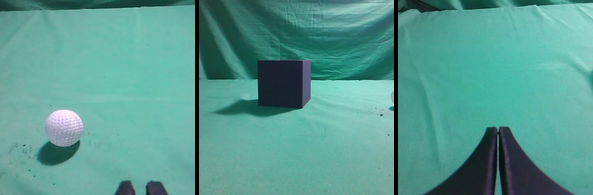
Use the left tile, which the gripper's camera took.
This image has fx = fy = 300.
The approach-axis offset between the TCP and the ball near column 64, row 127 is 17.4 centimetres.
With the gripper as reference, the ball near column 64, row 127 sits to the left.
